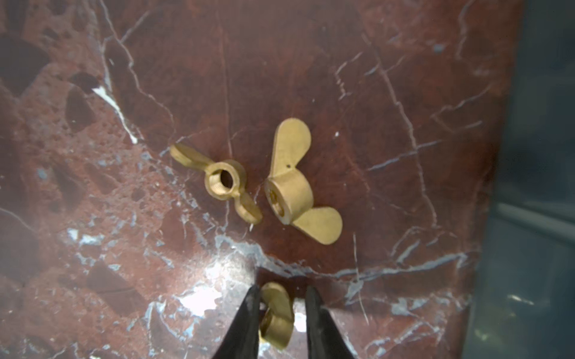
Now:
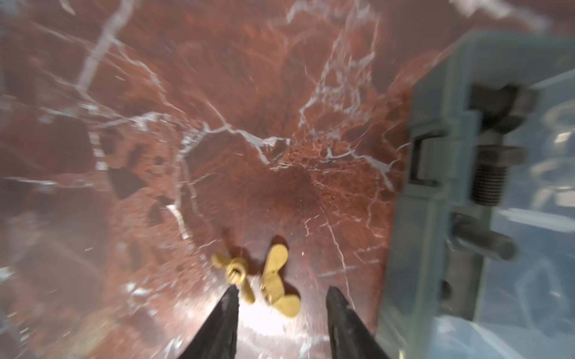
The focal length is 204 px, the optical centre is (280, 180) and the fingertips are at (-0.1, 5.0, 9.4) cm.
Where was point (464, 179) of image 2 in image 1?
out of view
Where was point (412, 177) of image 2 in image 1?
out of view
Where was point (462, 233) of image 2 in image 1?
out of view
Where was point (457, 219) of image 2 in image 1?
out of view
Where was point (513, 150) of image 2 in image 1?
out of view
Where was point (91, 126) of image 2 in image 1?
out of view
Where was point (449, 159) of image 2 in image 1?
out of view
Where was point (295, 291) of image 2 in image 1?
[330, 201]
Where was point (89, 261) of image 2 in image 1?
[5, 206]
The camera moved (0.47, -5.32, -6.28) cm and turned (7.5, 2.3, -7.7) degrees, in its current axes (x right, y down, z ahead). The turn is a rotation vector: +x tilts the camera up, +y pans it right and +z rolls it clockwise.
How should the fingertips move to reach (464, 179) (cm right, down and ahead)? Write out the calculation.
Match in image 1: out of view, so can't triangulate
Depth by eye: about 9.2 cm
Right of the camera = (x - centre x) * depth / focal length = (464 - 280) * 9.2 / 204 = 8.3 cm
Down from the camera = (y - centre y) * depth / focal length = (179 - 180) * 9.2 / 204 = 0.0 cm
Offset = (right, down, depth) - fingertips = (8.3, 0.0, 9.2) - (-0.1, 5.0, 9.4) = (8.4, -5.0, -0.2) cm
If I closed now, would that point be between the fingertips? no
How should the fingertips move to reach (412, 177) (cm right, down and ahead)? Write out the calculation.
Match in image 1: out of view, so can't triangulate
Depth by eye: about 12.1 cm
Right of the camera = (x - centre x) * depth / focal length = (412 - 280) * 12.1 / 204 = 7.8 cm
Down from the camera = (y - centre y) * depth / focal length = (177 - 180) * 12.1 / 204 = -0.2 cm
Offset = (right, down, depth) - fingertips = (7.8, -0.2, 12.1) - (-0.1, 5.0, 9.4) = (7.9, -5.2, 2.7) cm
If I closed now, would that point be between the fingertips? no
